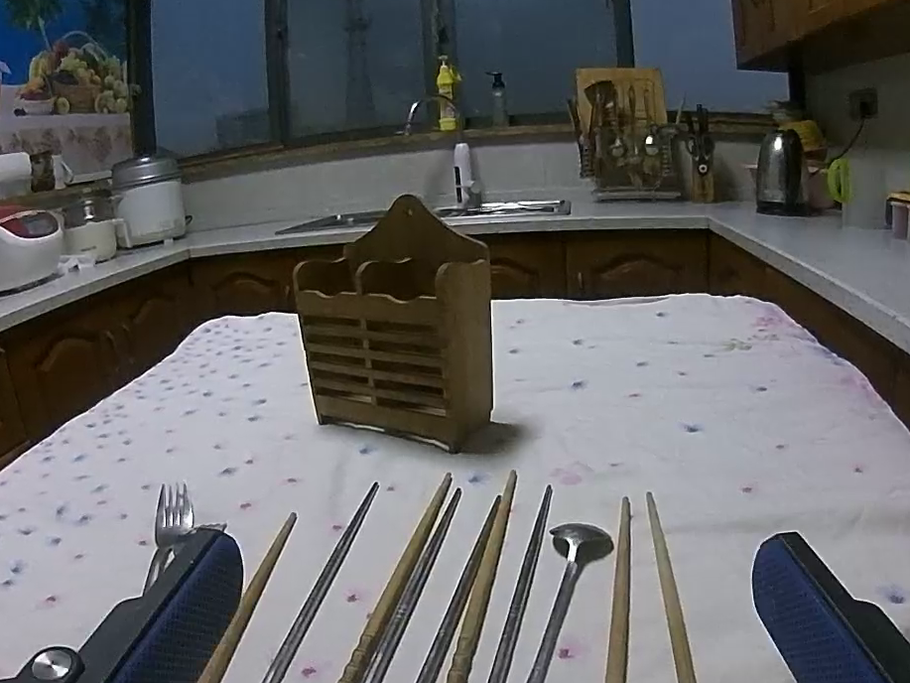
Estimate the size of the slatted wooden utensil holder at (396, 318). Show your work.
Actual size ≈ 18.8 cm
Opposite edges: (390, 207), (395, 433)
Size in pixels = √((395 - 390)² + (433 - 207)²) = 226 px
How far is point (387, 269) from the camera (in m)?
0.474
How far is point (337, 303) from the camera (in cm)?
46.7
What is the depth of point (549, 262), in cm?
151.2
